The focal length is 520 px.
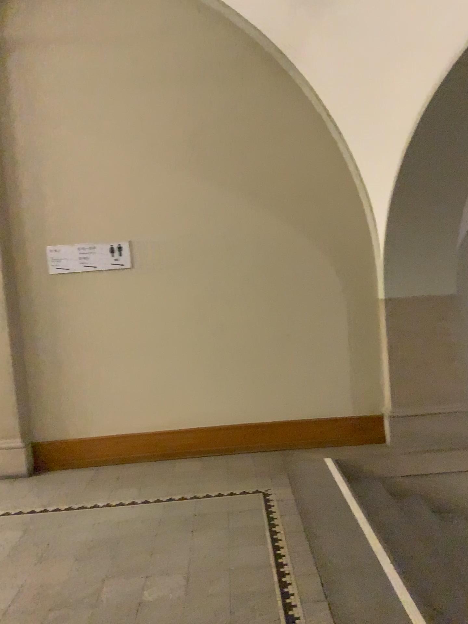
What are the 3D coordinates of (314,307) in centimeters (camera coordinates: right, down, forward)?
(64, 2, 407)

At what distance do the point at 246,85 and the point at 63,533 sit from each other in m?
3.33

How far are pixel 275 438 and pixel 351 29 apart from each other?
2.89 meters

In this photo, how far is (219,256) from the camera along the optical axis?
4.03 metres

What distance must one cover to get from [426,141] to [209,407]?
8.07 feet

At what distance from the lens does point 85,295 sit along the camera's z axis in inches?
159

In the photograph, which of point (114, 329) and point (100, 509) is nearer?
point (100, 509)

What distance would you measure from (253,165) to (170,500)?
8.13ft

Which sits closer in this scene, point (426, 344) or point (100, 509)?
point (100, 509)

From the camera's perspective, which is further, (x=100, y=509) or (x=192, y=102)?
(x=192, y=102)

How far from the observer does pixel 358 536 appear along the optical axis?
105 inches

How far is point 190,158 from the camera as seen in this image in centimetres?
398

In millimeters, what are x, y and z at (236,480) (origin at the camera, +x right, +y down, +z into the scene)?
(24, 1191, 3521)

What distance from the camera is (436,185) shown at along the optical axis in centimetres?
349

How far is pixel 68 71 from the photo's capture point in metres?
3.92

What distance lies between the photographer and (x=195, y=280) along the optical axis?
13.3ft

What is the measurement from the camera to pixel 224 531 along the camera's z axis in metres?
2.85

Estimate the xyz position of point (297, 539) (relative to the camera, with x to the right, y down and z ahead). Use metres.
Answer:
(0.33, 1.21, 2.68)

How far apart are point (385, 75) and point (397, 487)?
2.82 meters

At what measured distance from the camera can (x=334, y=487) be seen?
327cm

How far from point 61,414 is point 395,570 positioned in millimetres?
2668
